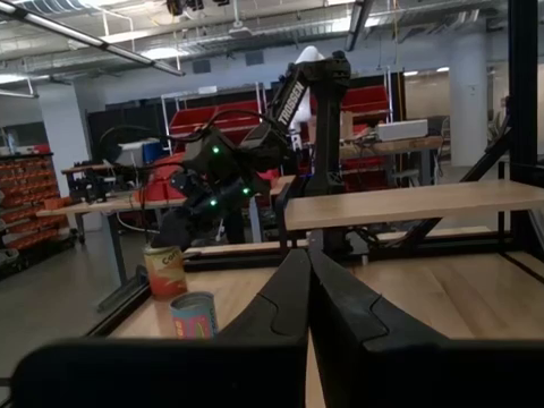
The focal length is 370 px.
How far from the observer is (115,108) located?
15.095ft

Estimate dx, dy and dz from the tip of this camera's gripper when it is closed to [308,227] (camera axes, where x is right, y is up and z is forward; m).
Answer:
(0.040, -0.013, 0.410)

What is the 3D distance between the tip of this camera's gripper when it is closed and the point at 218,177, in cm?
49.0

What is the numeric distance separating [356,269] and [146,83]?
470.7cm

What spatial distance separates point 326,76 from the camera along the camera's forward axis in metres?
0.709

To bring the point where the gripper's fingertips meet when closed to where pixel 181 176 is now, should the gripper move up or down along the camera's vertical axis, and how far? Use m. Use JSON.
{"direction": "up", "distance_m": 0.066}

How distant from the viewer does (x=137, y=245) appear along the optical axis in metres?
3.669

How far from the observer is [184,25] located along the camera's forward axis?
4034mm

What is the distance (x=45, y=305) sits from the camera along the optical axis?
292.4 centimetres

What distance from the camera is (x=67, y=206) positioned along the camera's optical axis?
2639mm

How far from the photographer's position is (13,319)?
9.040ft

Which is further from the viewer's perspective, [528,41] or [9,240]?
[9,240]

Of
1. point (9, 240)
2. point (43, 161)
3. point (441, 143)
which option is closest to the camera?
point (441, 143)

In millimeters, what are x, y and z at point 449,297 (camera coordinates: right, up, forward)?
(275, -145, 557)

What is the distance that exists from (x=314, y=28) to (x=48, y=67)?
10.972ft

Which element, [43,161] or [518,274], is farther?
[43,161]

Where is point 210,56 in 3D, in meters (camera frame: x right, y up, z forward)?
(-0.777, 1.867, 4.654)

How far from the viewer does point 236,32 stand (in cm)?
441.5

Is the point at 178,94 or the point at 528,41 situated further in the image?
the point at 178,94

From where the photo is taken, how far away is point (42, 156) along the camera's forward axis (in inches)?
171.82

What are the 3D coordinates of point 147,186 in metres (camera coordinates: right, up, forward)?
(-0.847, 0.120, 2.526)

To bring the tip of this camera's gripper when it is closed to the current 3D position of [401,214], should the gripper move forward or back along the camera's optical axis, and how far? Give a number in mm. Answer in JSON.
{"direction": "forward", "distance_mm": 399}

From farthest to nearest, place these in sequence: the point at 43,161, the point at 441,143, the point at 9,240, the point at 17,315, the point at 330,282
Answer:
the point at 43,161
the point at 9,240
the point at 17,315
the point at 441,143
the point at 330,282

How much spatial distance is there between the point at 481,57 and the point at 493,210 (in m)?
4.942

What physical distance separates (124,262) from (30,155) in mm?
1951

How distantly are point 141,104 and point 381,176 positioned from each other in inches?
124.81

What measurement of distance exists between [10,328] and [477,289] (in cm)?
307.1
